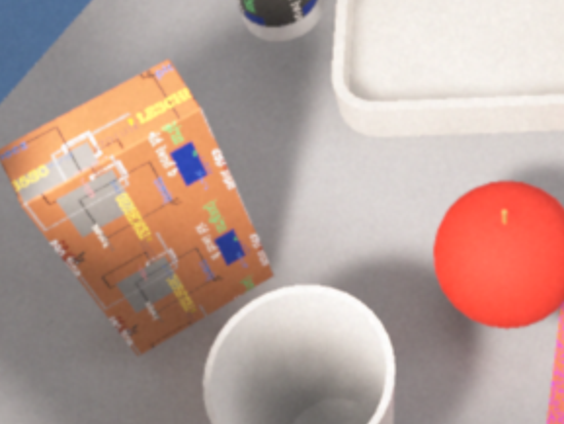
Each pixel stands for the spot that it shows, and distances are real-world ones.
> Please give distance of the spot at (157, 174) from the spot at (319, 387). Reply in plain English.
Measured point to point, the spot at (157, 174) and the spot at (319, 387) are 0.151 m apart.
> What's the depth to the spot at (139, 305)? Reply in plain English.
The estimated depth of the spot at (139, 305) from the camera is 0.622 m.
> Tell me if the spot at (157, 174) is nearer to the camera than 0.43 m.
nope
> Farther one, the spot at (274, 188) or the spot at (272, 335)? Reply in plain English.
Measured from the camera, the farther of the spot at (274, 188) and the spot at (272, 335) is the spot at (274, 188).
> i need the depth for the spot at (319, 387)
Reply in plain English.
The distance from the camera to the spot at (319, 387) comes out to 0.612 m.
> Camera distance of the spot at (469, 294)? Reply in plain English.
From the viewpoint of this photo, the spot at (469, 294) is 0.584 m away.
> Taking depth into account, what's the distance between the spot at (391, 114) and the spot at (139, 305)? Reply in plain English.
The real-world distance between the spot at (391, 114) and the spot at (139, 305) is approximately 0.185 m.
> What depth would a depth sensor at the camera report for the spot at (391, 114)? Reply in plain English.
The spot at (391, 114) has a depth from the camera of 0.680 m.
